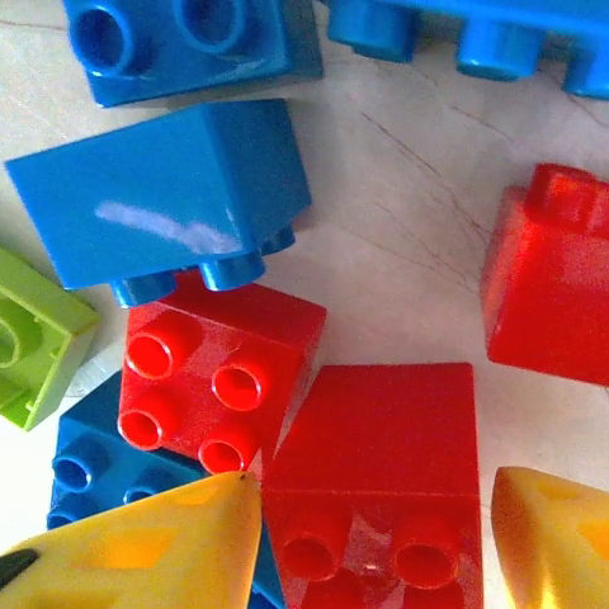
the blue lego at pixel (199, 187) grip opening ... 0.019 m.
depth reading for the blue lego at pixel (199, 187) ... 0.063 m.
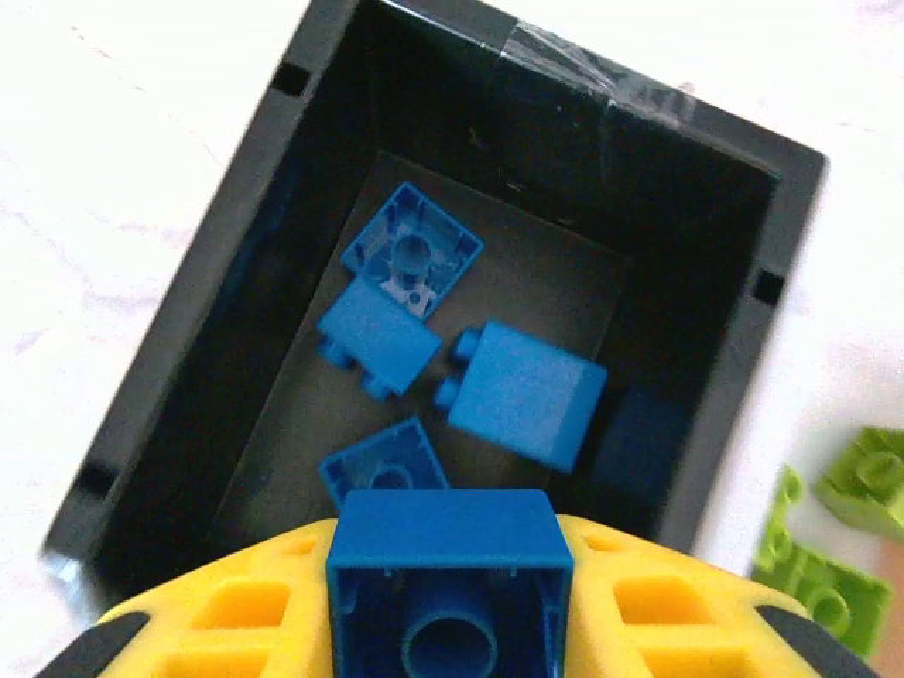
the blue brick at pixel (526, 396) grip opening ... 0.038 m.
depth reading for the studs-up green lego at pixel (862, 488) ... 0.181 m.
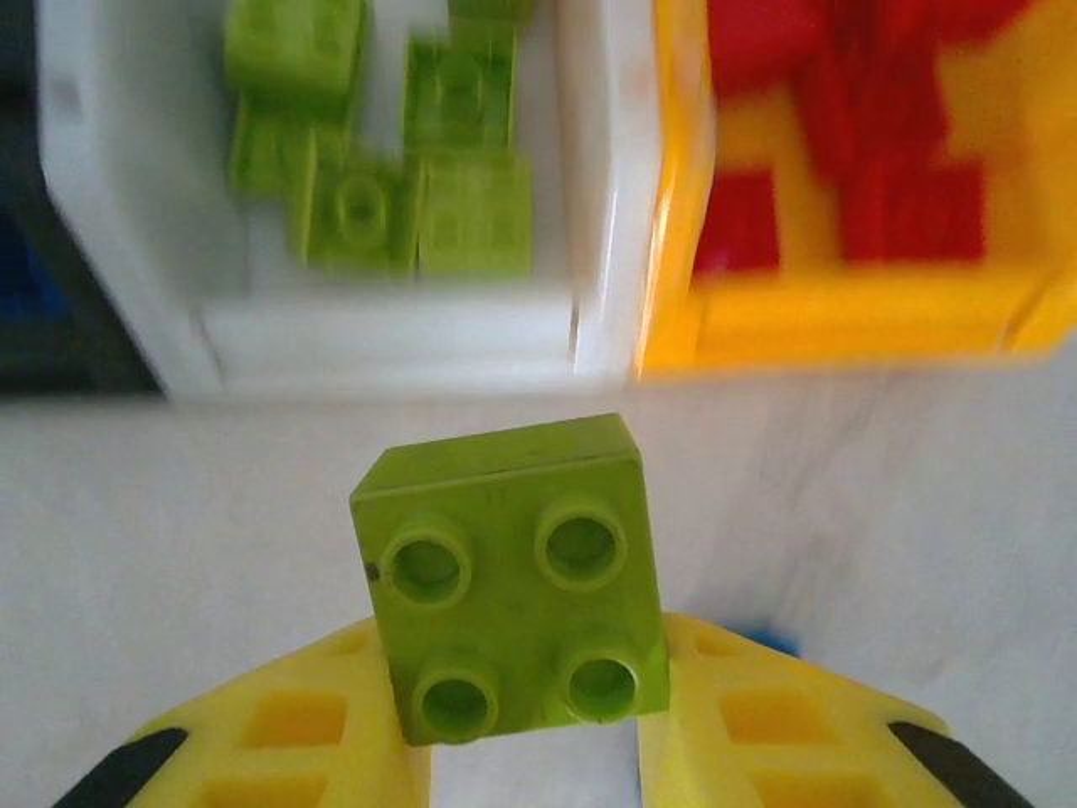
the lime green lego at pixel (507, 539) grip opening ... 0.033 m.
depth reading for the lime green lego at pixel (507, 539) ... 0.075 m.
